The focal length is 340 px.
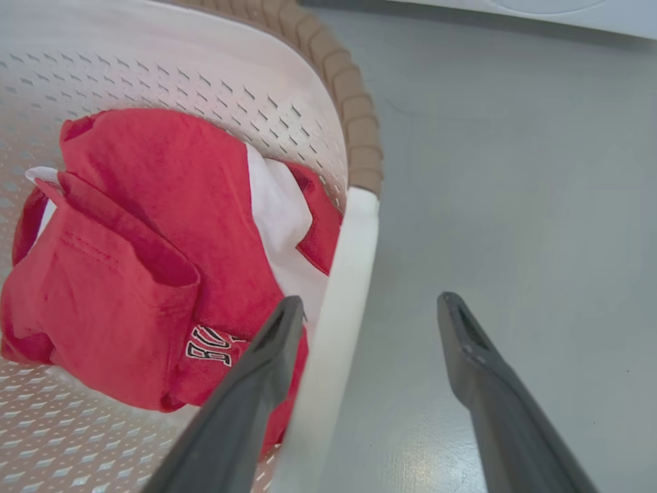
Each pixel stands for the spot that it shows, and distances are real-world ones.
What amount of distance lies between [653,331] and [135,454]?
1.090 ft

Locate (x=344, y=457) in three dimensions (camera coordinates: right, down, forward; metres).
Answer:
(0.011, 0.146, 0.232)

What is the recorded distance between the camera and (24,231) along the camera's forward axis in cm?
23.6

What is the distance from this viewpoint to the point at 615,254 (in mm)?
203

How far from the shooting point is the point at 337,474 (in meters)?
0.232

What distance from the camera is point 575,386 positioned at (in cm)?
20.1

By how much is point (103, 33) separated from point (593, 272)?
0.304 m

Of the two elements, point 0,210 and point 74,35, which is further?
point 0,210

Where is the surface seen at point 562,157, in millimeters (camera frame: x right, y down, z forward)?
(162, -62, 217)

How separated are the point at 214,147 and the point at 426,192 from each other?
140 mm

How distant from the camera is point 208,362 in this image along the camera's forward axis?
0.613 ft

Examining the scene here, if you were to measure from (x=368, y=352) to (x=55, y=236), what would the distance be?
0.640 feet

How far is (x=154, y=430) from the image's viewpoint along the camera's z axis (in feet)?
0.744

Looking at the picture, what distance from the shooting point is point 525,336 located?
0.696ft

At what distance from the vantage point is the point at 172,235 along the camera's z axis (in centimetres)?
19.1

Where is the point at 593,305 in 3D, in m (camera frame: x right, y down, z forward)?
(0.174, 0.039, 0.203)

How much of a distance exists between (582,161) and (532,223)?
0.055 meters

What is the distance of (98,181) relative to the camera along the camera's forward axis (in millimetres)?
194

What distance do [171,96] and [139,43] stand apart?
3.0cm
